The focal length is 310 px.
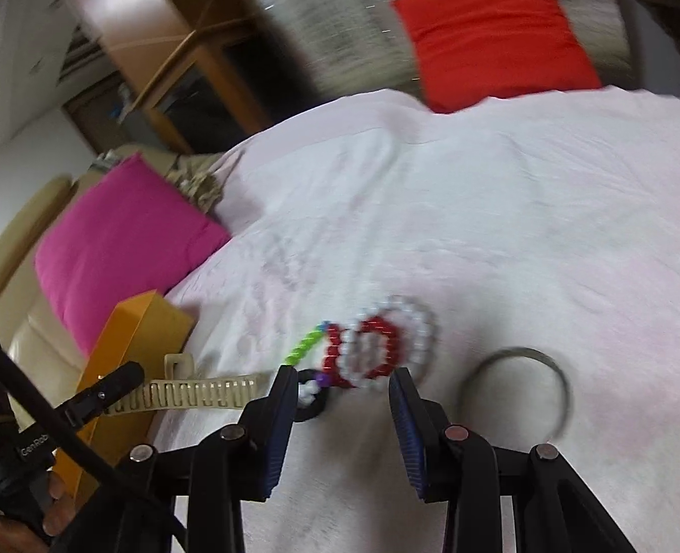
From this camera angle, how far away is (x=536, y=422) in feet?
0.380

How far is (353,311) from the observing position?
9.26 inches

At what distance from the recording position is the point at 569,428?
0.340 feet

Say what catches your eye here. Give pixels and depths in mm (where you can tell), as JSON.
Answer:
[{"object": "bead bracelets", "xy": [374, 346]}, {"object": "cream watch strap", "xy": [199, 392], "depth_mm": 200}, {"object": "bangle", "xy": [516, 386]}]

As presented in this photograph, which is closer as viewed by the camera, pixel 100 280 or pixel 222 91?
pixel 100 280

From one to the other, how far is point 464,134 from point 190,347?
1.438 ft

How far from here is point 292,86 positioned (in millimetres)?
866

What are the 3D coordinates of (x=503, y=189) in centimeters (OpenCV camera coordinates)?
(14.7, -7.9, 24.3)

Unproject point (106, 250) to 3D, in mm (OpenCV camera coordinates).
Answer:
(-424, -54, 445)

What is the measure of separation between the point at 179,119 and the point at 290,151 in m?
0.648

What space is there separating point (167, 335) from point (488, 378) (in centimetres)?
31.9

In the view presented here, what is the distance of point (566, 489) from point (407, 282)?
181 mm

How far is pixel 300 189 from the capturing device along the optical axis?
0.492 metres

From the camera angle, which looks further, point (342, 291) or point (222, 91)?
point (222, 91)

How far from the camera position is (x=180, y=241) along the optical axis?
49.5 cm

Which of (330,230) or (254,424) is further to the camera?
(330,230)

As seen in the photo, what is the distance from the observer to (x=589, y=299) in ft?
0.448

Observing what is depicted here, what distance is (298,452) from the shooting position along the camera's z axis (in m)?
0.176
